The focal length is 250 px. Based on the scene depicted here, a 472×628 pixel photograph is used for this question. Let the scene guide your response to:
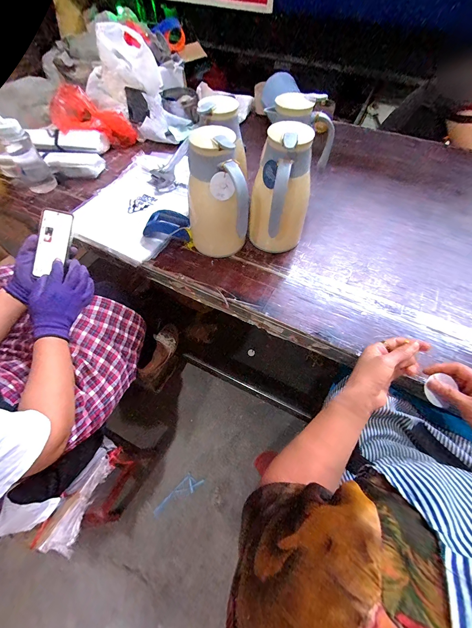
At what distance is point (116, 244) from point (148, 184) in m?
0.280

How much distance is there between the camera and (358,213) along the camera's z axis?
0.744 m

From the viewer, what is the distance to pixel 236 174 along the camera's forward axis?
1.547ft

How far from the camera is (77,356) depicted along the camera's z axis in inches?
21.59

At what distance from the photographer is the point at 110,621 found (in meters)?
0.829

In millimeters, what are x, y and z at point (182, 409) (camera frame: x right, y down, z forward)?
(-235, 422, 1119)

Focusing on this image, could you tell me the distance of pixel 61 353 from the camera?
1.726ft

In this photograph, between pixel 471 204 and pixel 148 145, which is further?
pixel 148 145

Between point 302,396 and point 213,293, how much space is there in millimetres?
800

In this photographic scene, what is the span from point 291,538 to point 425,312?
1.828 feet

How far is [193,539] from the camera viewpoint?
0.919 metres

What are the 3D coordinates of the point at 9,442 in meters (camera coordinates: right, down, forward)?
(-0.315, 0.179, 0.353)

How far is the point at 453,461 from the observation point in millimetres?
432

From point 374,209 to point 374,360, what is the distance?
57.2 cm

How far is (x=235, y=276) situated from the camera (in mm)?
616

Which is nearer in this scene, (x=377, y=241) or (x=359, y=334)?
(x=359, y=334)

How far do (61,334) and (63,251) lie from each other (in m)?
0.199

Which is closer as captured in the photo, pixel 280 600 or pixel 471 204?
pixel 280 600

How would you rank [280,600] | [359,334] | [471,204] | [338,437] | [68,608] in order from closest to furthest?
[280,600]
[338,437]
[359,334]
[471,204]
[68,608]

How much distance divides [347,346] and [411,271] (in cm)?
28.0

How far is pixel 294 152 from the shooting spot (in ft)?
1.536

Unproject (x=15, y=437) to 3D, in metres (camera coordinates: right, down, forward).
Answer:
(-0.315, 0.177, 0.362)

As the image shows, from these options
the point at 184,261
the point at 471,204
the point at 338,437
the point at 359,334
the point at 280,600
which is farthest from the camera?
the point at 471,204
